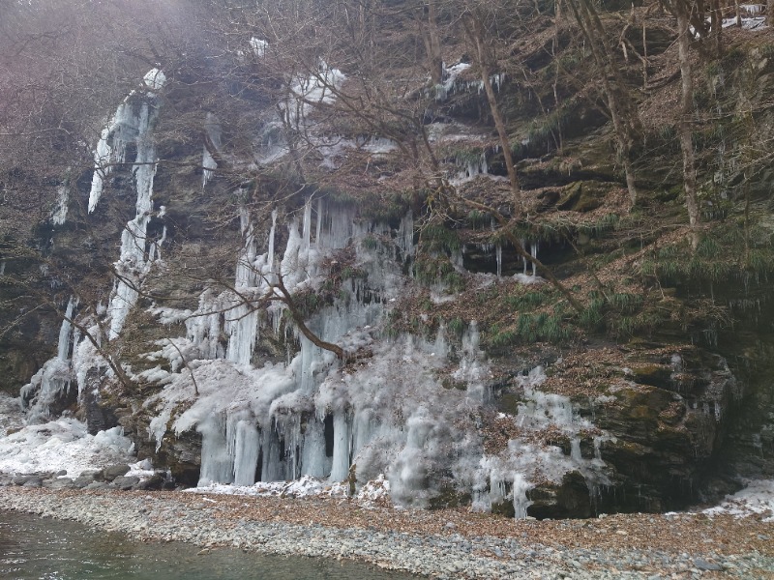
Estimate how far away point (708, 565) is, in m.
4.80
